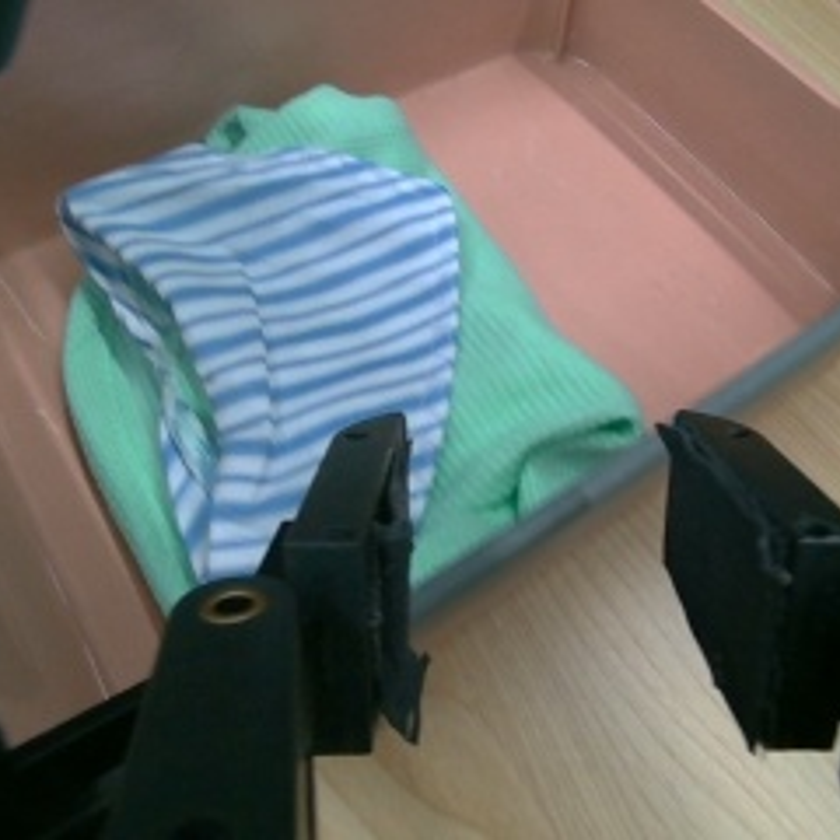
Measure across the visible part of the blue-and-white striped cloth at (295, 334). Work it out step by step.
Real size ≈ 8.4 cm
Edge pixels: (158, 377), (456, 285)
Size in pixels = √((456 − 158)² + (377 − 285)²) = 312 px
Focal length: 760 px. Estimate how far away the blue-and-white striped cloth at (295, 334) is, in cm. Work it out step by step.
Distance from the camera = focal length × real size / size in pixels = 760 × 8.4 / 312 = 20.5 cm
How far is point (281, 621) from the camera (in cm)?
6.6
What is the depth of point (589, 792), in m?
0.183
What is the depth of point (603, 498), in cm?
10.9
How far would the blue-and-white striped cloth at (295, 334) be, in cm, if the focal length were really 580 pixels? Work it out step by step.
Distance from the camera = focal length × real size / size in pixels = 580 × 8.4 / 312 = 15.6 cm
